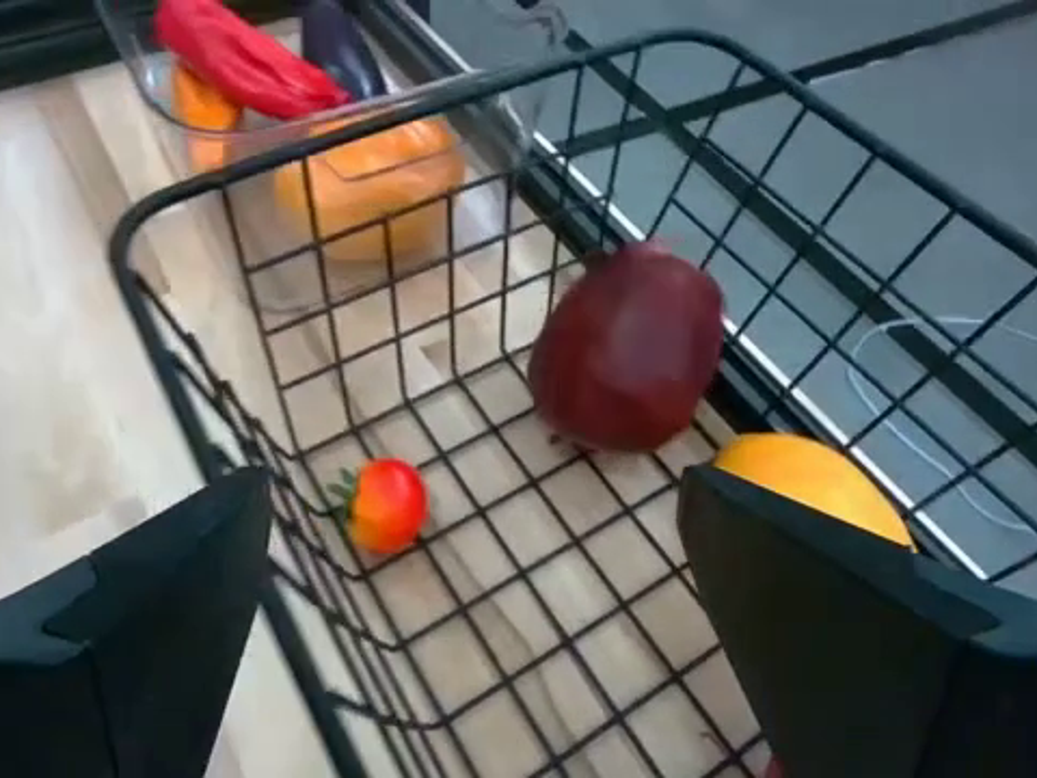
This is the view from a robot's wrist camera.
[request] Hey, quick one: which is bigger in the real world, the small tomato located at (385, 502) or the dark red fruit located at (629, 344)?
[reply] dark red fruit
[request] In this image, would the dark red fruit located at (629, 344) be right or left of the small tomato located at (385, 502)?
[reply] right
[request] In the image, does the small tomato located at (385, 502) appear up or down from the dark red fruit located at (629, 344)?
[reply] down
